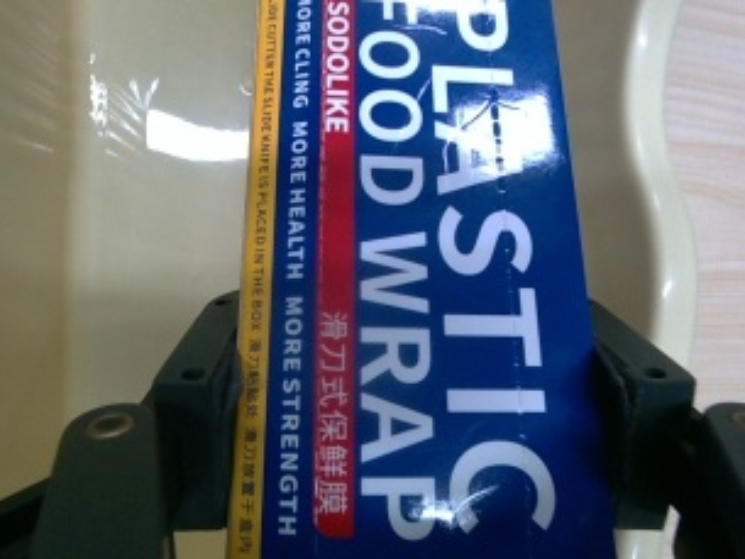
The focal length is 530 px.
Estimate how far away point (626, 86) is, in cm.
10.8
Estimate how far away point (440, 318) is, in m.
0.08
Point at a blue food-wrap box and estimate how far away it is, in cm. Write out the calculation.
Pixel: (418, 467)
Edge pixels: (243, 292), (585, 292)
Apparent size = 585 - 243 = 342 px
Physical size ≈ 5.5 cm
Distance from the camera = focal length * physical size / apparent size = 530 * 5.5 / 342 = 8.5 cm
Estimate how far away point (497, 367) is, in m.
0.08
